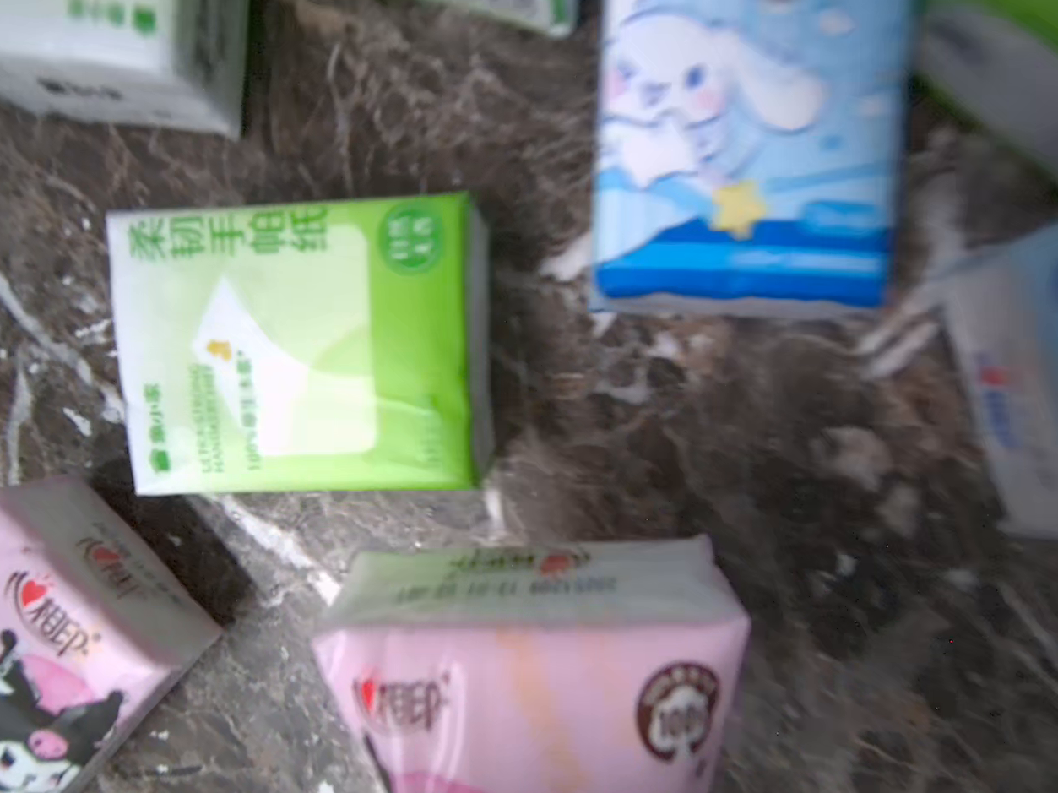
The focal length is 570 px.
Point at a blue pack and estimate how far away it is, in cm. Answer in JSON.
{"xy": [749, 136], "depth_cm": 9.7}
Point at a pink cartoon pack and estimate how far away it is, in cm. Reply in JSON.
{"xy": [2, 670], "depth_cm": 12.4}
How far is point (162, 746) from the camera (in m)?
0.155
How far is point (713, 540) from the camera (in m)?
0.132
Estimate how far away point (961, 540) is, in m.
0.126
